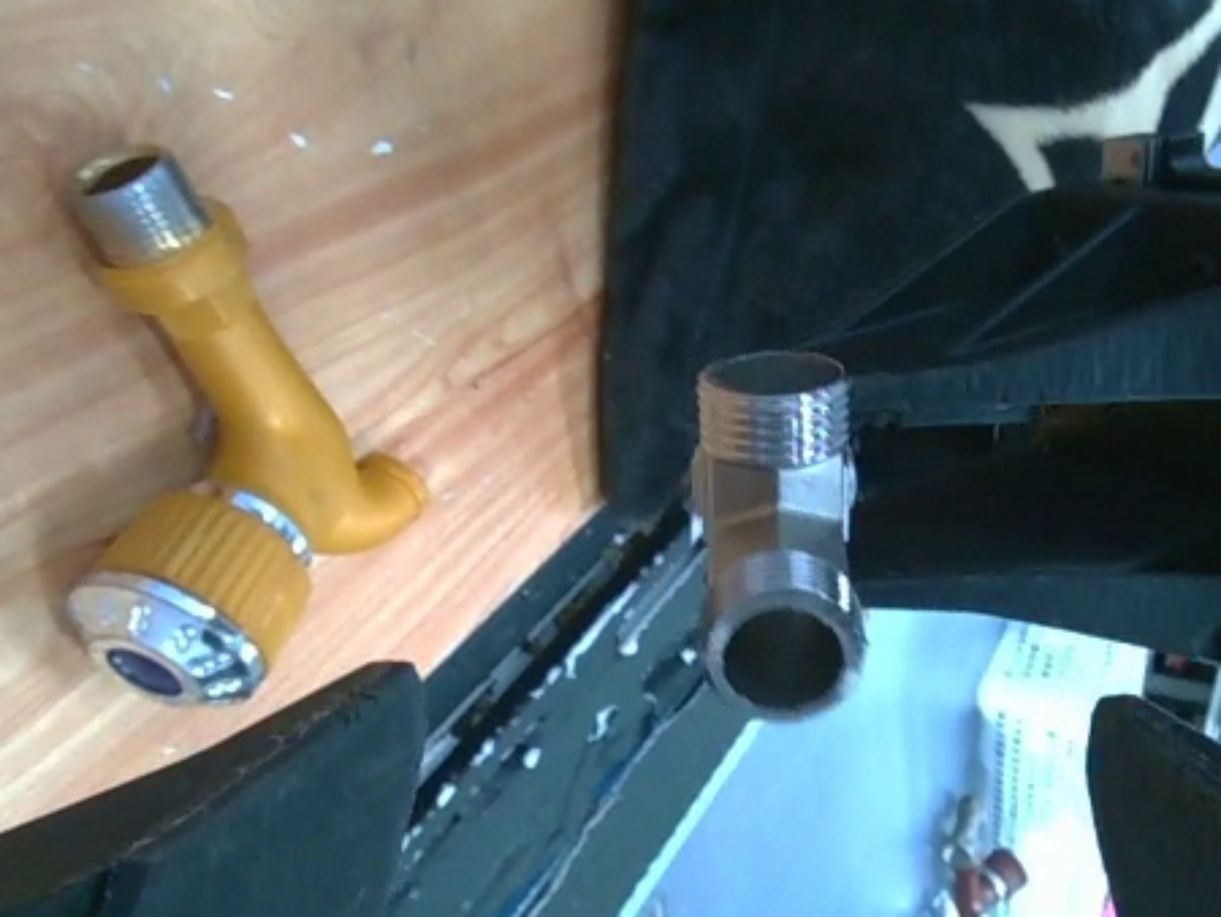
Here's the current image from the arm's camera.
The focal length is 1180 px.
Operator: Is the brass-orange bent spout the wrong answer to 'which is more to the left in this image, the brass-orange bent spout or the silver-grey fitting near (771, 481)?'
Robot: No.
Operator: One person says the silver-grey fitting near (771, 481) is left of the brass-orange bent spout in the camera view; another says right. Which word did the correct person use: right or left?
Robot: Right.
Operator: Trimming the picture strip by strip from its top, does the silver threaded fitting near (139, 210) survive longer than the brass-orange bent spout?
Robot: No.
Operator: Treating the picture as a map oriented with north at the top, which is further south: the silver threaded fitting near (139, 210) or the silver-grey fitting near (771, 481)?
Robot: The silver-grey fitting.
